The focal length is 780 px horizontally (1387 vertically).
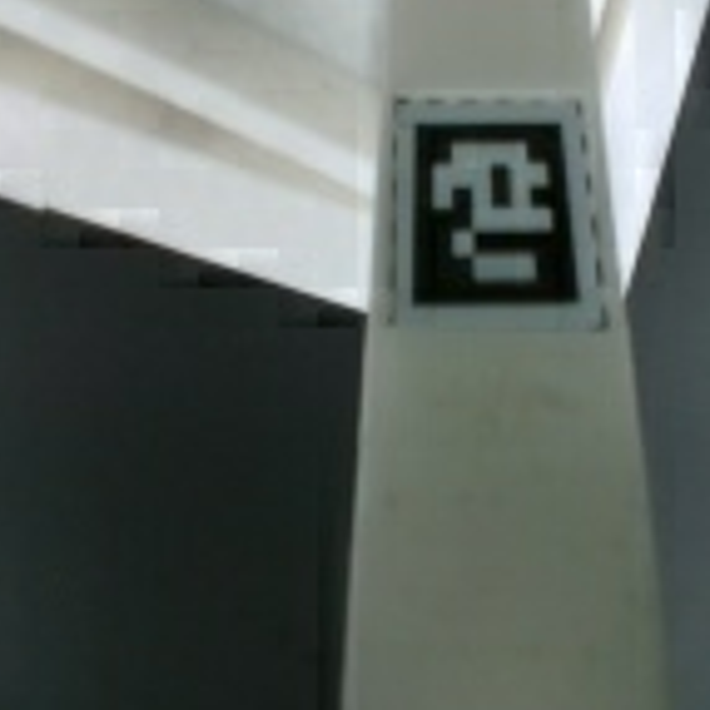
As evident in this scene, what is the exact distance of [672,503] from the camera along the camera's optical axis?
302 millimetres

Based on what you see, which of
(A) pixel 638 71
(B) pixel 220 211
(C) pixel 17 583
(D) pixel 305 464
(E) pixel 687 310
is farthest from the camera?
(C) pixel 17 583

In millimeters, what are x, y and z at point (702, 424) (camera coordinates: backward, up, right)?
(-287, -15, 132)

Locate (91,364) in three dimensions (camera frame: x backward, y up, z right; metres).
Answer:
(-0.294, -0.002, -0.093)

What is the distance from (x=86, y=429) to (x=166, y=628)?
65mm

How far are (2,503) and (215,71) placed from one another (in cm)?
15.7

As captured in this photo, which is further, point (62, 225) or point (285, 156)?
point (62, 225)

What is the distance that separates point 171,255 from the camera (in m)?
0.274

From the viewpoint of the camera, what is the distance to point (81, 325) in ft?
0.943

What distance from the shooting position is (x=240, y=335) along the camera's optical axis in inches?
11.19

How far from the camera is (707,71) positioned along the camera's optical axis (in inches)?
9.32

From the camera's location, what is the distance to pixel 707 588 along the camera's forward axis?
0.318 metres

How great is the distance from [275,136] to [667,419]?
0.160 metres

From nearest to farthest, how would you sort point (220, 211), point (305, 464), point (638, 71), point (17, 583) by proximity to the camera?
point (638, 71)
point (220, 211)
point (305, 464)
point (17, 583)

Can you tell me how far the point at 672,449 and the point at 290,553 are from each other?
0.154 metres

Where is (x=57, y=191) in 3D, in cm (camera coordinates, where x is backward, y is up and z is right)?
(-23.3, 2.6, -8.3)

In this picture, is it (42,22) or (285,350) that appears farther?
(285,350)

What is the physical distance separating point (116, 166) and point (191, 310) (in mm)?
57

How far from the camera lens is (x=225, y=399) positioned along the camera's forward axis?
295 mm

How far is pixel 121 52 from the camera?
224mm

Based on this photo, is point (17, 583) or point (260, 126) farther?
point (17, 583)

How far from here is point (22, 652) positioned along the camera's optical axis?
1.161ft

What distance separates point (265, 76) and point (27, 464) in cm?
14.6
